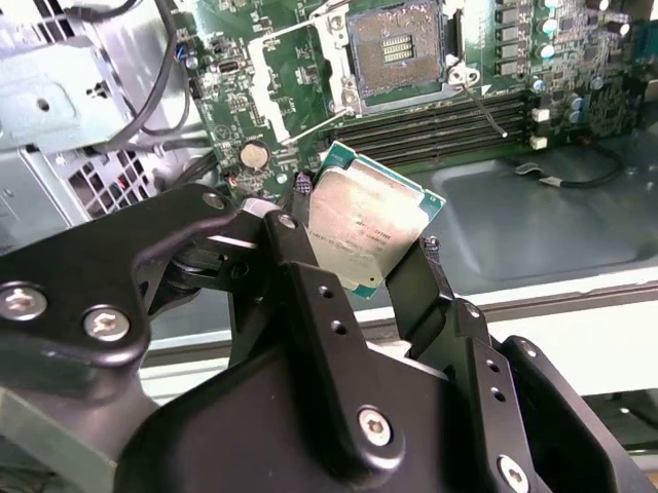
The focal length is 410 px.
<question>distance from camera to the chip @ column 365, row 231?</question>
<answer>It's 14.8cm away.</answer>
<question>Is distance camera to the thin windowed cover plate @ column 269, row 92 smaller than 12cm? Yes or no?</question>
<answer>no</answer>
<question>Quick one: depth of pixel column 199, row 51?</question>
<answer>It's 26.6cm away.</answer>
<question>Straight-line distance, the thin windowed cover plate @ column 269, row 92 to the chip @ column 365, row 231?</question>
<answer>The distance is about 17.4cm.</answer>
<question>How far is the socket @ column 396, row 49 located from pixel column 199, row 51?</question>
<answer>approx 12.8cm</answer>
<question>Which is nearer to us in this shot, the socket @ column 396, row 49 or pixel column 339, row 378?</question>
<answer>Pixel column 339, row 378.</answer>
